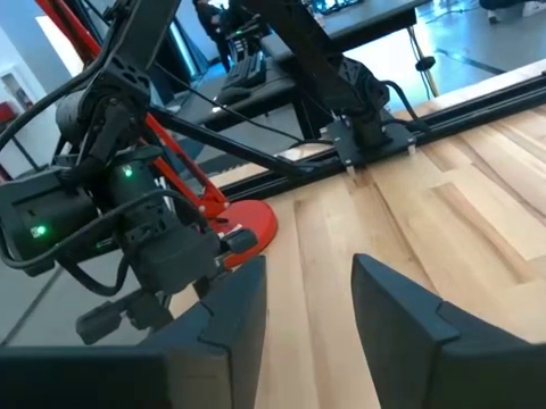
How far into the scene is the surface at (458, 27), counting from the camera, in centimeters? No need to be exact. 422 cm.
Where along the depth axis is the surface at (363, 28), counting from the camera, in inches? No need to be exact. Estimated at 40 in.
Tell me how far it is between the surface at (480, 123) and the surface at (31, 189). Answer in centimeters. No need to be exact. Roughly 64 cm.
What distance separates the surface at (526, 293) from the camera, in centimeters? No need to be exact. I'd say 34 cm.
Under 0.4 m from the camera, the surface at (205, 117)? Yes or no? No
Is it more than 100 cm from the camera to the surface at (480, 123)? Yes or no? No
